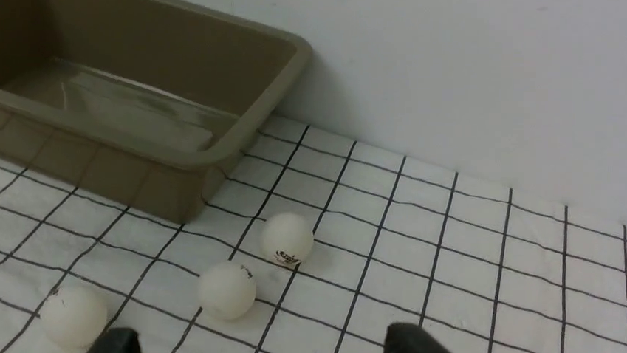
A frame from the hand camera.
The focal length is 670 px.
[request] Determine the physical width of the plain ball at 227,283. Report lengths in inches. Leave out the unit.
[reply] 1.4
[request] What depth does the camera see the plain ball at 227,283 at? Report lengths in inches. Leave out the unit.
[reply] 16.1
